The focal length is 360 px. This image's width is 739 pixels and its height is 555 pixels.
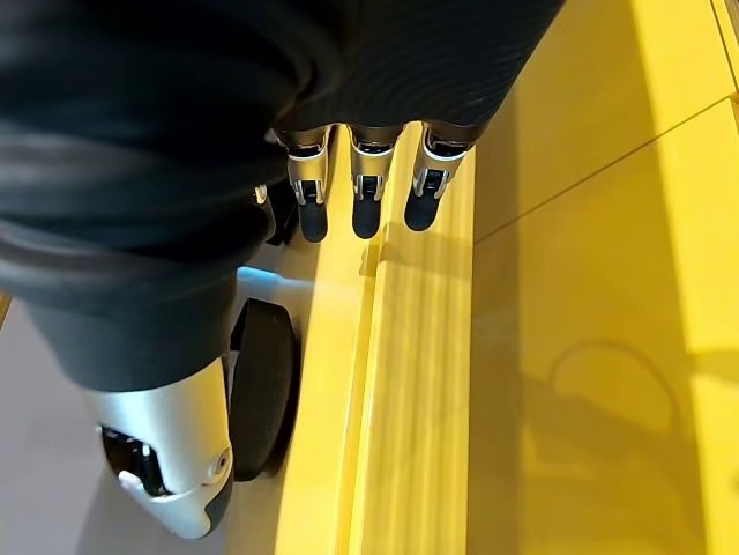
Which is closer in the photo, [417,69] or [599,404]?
[417,69]

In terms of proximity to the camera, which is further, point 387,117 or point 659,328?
point 659,328

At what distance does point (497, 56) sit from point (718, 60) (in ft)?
1.11

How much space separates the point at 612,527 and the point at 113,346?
1.149ft

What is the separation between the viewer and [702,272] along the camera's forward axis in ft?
0.82

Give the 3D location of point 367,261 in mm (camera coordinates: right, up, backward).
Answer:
(7, 14, -156)

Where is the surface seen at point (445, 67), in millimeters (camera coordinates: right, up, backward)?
(17, 41, -66)

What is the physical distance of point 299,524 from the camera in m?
0.16

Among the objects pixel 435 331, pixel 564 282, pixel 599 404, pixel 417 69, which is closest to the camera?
pixel 417 69

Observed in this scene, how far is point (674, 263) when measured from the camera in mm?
266

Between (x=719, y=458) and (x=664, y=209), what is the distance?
17.7 cm

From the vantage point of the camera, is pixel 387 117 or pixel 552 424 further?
pixel 552 424

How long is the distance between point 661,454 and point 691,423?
0.03m

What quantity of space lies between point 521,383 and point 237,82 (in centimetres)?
40.0

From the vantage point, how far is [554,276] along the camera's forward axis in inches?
14.31

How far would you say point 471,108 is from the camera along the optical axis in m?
0.08

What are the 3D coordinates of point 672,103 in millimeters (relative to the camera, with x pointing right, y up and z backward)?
(255, 153, -288)

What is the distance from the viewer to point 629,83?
0.33 meters

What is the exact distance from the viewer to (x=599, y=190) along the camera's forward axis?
336mm

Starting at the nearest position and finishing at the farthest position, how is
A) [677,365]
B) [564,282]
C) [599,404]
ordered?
[677,365]
[599,404]
[564,282]

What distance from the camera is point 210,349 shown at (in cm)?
7.1

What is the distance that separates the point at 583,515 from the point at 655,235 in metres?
0.23

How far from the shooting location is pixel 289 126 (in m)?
0.09
